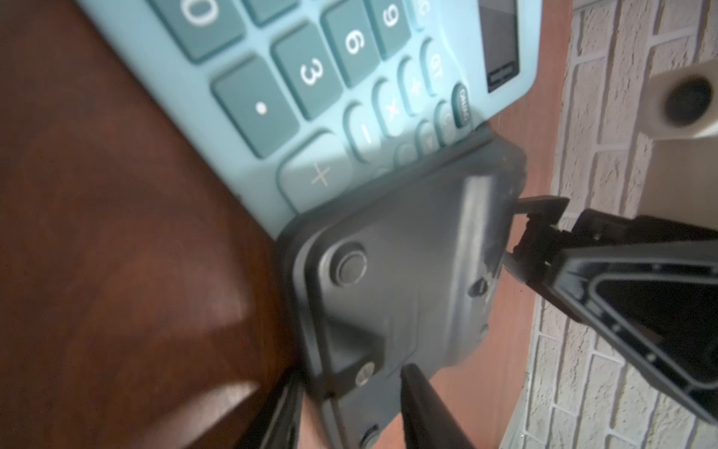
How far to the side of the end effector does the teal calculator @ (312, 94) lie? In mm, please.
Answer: Left: 11mm
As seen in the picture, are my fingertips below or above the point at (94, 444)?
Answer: Above
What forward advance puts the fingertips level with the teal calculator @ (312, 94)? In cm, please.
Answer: 1.2cm
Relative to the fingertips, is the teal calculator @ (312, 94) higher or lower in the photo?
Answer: Higher
